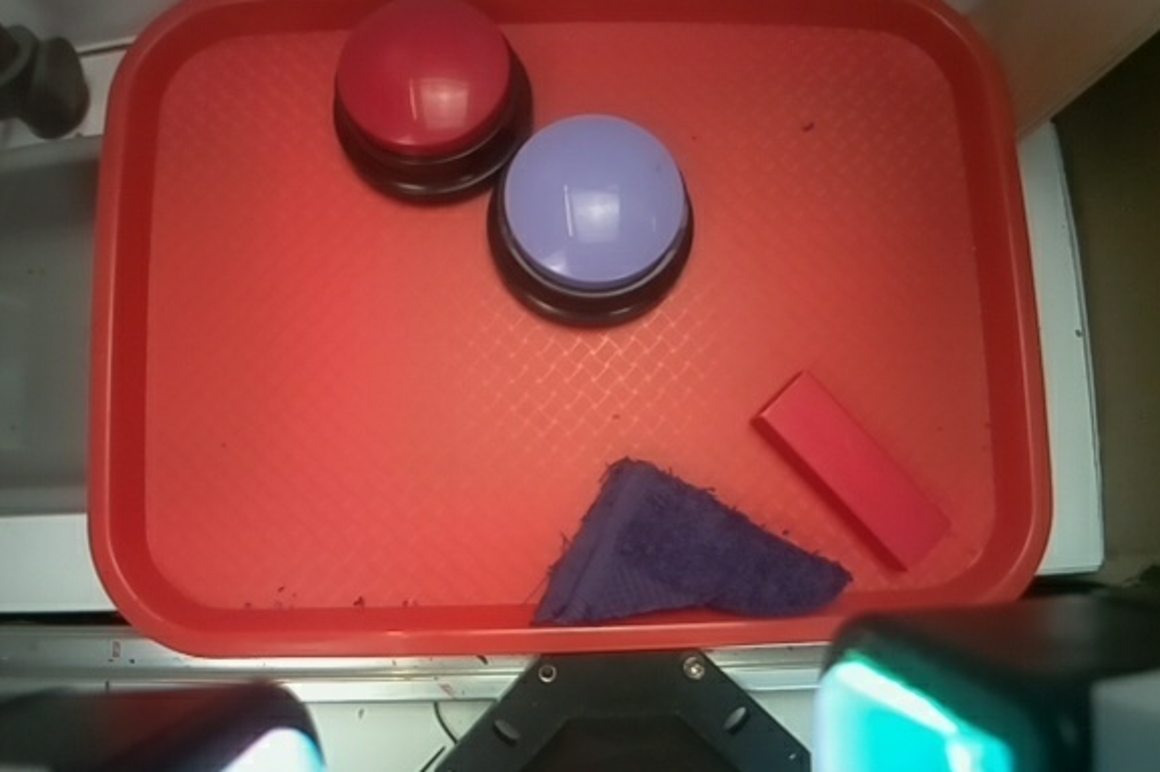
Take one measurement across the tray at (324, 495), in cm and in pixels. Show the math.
Physical size ≈ 41.4 cm
Edges: (95, 324), (1036, 324)
Apparent size = 1036 - 95 = 941 px
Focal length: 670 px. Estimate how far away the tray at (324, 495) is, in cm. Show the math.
Distance = focal length * physical size / apparent size = 670 * 41.4 / 941 = 29.5 cm
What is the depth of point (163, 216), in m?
0.29
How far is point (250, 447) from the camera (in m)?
0.29
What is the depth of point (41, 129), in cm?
29.7
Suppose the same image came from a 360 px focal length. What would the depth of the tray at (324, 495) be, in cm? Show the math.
Distance = focal length * physical size / apparent size = 360 * 41.4 / 941 = 15.8 cm
